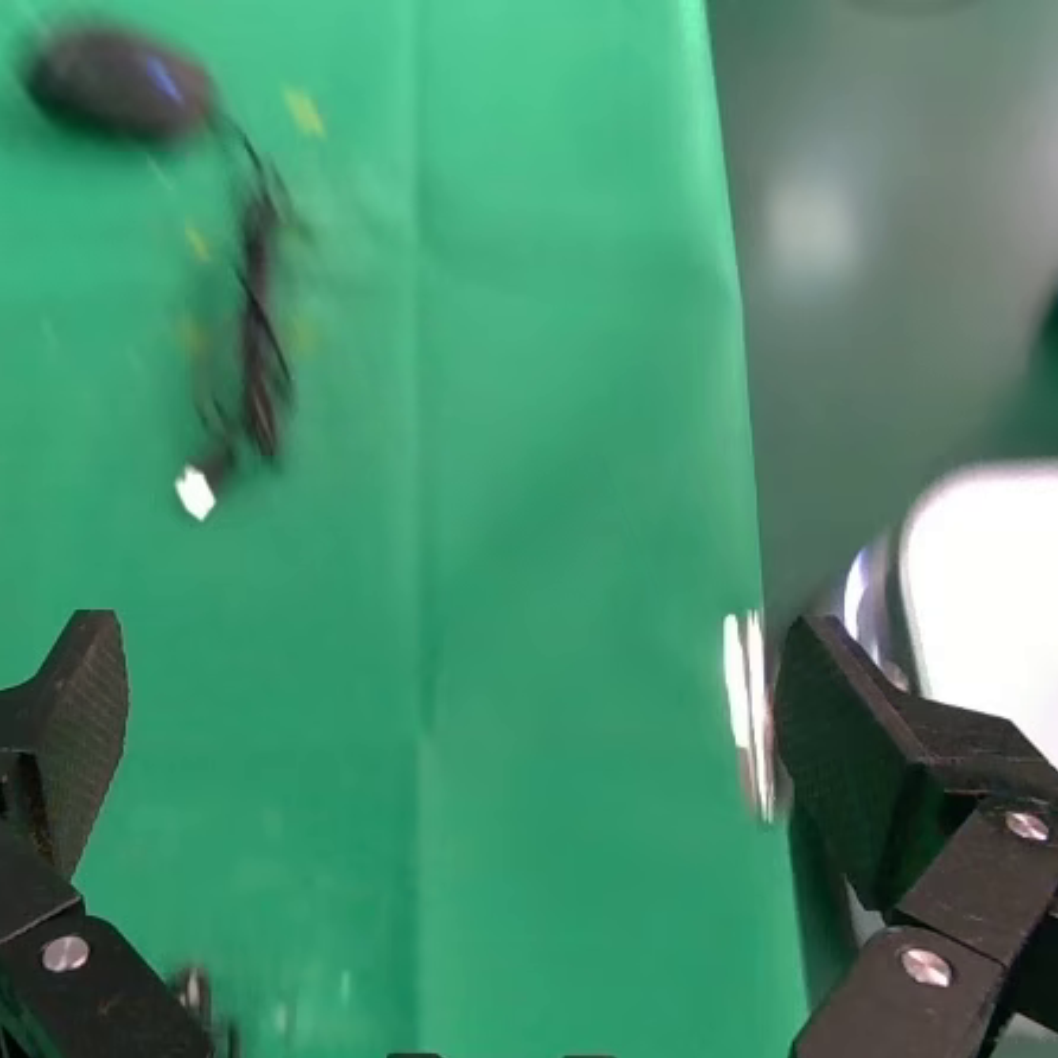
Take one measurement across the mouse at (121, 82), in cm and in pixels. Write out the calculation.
Physical size ≈ 10.1 cm
Edges: (27, 57), (217, 108)
Size in the image = √((217 − 27)² + (108 − 57)²) = 197 px
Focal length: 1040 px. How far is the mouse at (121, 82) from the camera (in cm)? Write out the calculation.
Distance from the camera = focal length × physical size / size in the image = 1040 × 10.1 / 197 = 53.3 cm
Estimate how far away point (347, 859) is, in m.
0.406
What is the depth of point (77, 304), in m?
0.494
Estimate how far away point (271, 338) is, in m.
0.483
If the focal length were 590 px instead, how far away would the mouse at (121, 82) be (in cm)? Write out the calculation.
Distance from the camera = focal length × physical size / size in the image = 590 × 10.1 / 197 = 30.2 cm
